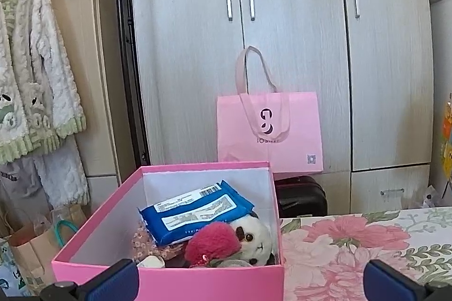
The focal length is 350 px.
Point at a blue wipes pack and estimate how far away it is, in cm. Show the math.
Position in the image: (173, 220)
Endpoints: (148, 230), (240, 195)
Apparent span = √((240 − 148)² + (230 − 195)²) = 98 px
Real span ≈ 12.5 cm
Distance from the camera = focal length × real span / apparent span = 350 × 12.5 / 98 = 44.6 cm
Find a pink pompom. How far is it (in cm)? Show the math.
Position in the image: (215, 241)
Endpoints: (185, 254), (235, 233)
Apparent span = √((235 − 185)² + (254 − 233)²) = 54 px
Real span ≈ 6.2 cm
Distance from the camera = focal length × real span / apparent span = 350 × 6.2 / 54 = 40.2 cm
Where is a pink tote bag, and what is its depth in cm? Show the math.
Position in the image: (276, 127)
Endpoints: (217, 111), (318, 109)
Apparent span = √((318 − 217)² + (111 − 109)²) = 101 px
Real span ≈ 31.0 cm
Distance from the camera = focal length × real span / apparent span = 350 × 31.0 / 101 = 107.4 cm
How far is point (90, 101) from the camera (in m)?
1.202
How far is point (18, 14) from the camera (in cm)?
84.2
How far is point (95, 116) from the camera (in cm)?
122.2
